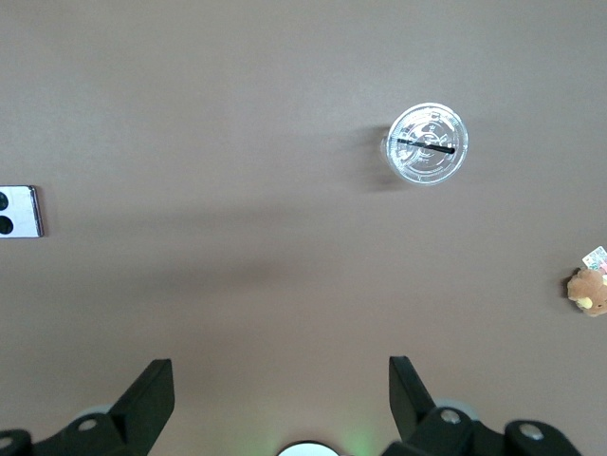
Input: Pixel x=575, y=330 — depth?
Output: About 647mm.
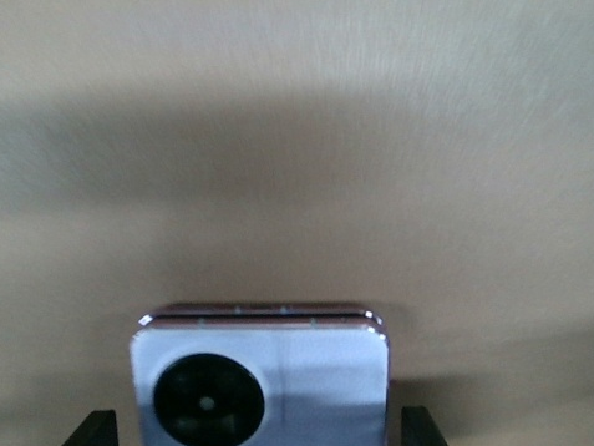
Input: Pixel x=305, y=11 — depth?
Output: About 130mm.
